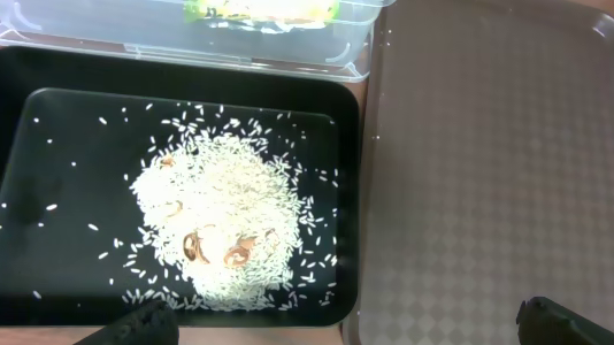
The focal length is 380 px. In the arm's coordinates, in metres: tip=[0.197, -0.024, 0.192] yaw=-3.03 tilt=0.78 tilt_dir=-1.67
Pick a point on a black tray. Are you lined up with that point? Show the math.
Black tray: pixel (64, 89)
Spot straight below the gripper: (290, 308)
Error right in the image ≈ -0.189 m
Error up in the image ≈ 0.164 m
Image right, in the arm's axes = (cos(yaw), sin(yaw)) = (cos(-3.03), sin(-3.03)) = (-0.994, -0.111)
Image up, in the arm's axes = (-sin(yaw), cos(yaw)) = (0.111, -0.994)
Move = error right * image right + error up * image up = -0.189 * (-0.994, -0.111) + 0.164 * (0.111, -0.994) = (0.206, -0.142) m
Target = tip + move = (0.197, -0.024) + (0.206, -0.142) = (0.403, -0.166) m
Length of the move = sqrt(0.206^2 + (-0.142)^2) = 0.250 m
Lined up (within 0.02 m)? 0.250 >= 0.02, so no
